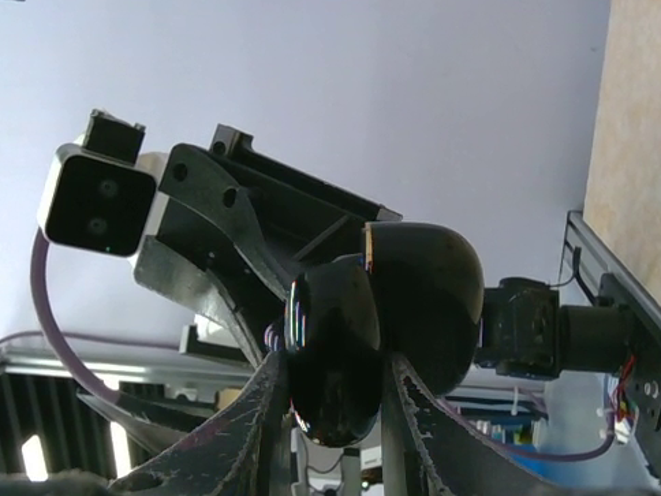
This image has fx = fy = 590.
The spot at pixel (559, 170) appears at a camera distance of 79.1 centimetres.
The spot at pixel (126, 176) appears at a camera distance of 27.1 centimetres.
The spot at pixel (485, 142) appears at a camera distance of 79.5 centimetres.
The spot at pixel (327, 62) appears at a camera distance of 79.5 centimetres.
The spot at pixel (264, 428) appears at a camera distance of 9.6 centimetres.
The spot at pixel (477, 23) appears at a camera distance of 75.0 centimetres.
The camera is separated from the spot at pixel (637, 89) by 57.3 centimetres.
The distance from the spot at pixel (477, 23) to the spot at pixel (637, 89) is 24.6 centimetres.
